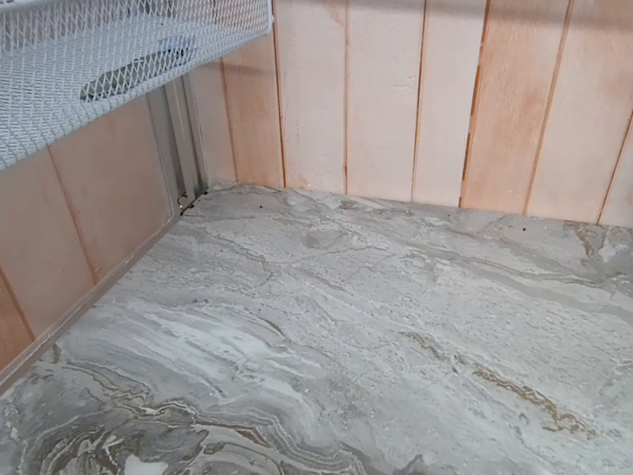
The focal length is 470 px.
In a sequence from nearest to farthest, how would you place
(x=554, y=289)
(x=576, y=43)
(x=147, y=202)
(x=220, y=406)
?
(x=220, y=406)
(x=554, y=289)
(x=576, y=43)
(x=147, y=202)

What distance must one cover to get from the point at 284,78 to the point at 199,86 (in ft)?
0.291

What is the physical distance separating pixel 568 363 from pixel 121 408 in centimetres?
26.1

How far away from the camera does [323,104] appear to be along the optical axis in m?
0.475

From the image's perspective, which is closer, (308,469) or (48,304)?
(308,469)

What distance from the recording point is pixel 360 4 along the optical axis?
1.411 ft

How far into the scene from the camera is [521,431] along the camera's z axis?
0.759ft

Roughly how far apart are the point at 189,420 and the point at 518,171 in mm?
360

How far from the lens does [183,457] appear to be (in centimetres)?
23.6

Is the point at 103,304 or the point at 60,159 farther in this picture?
the point at 60,159

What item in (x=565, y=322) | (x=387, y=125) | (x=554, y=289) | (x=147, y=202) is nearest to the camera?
(x=565, y=322)

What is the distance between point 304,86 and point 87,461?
34.8 cm

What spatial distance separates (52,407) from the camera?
269 millimetres

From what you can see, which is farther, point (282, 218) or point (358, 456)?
point (282, 218)

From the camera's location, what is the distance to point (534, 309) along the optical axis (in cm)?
31.4

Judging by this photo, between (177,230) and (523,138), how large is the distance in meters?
0.322

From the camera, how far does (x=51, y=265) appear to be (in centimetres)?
39.7

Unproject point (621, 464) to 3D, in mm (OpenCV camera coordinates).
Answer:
(154, 107, 210)

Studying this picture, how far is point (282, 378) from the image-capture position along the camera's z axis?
0.904ft

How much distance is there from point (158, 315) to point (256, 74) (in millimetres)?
251

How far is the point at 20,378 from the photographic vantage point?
0.950ft

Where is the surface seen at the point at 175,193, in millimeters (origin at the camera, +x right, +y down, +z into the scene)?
(-143, -39, 527)

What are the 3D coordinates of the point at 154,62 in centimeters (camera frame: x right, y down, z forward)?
(-9.2, -9.4, 30.5)
